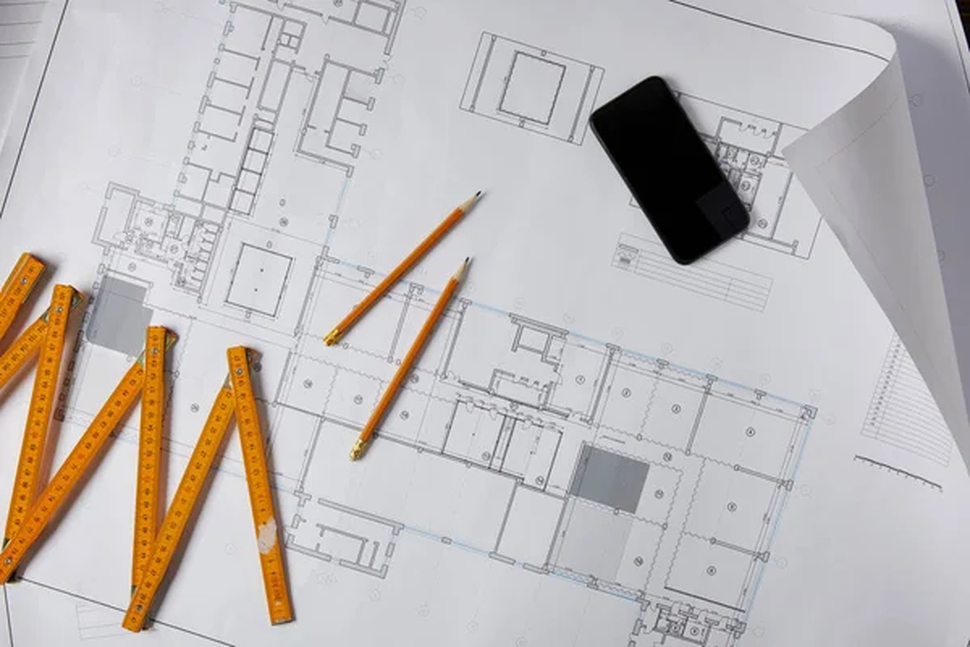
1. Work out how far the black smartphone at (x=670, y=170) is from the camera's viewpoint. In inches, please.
Roughly 43.0 inches.
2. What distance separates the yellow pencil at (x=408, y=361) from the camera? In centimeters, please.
Roughly 108.8 centimeters.
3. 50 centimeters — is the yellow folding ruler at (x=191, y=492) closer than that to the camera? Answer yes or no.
no
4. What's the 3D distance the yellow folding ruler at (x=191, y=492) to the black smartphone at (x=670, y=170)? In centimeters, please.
approx 46.1 centimeters
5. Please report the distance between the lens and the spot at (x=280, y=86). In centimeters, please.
Close to 110.9 centimeters.
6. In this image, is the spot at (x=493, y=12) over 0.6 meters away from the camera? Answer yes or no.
yes
